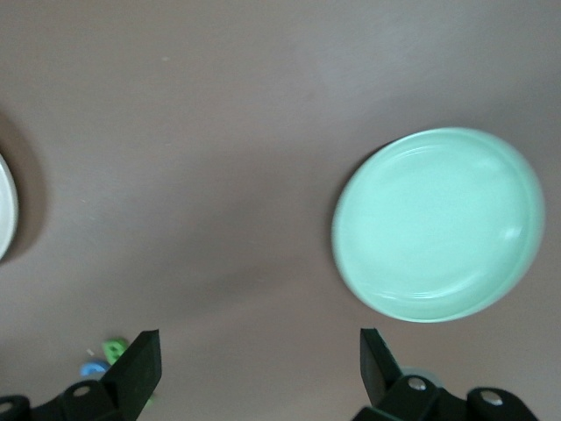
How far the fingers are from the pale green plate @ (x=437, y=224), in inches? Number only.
10.2
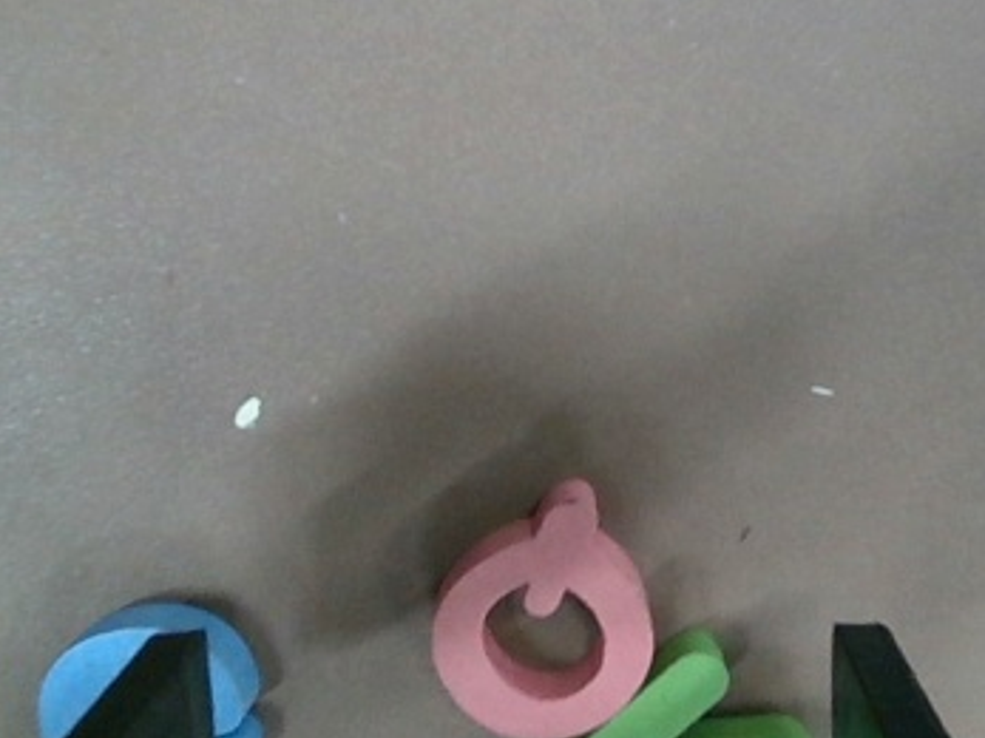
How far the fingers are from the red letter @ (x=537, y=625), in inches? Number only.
0.3
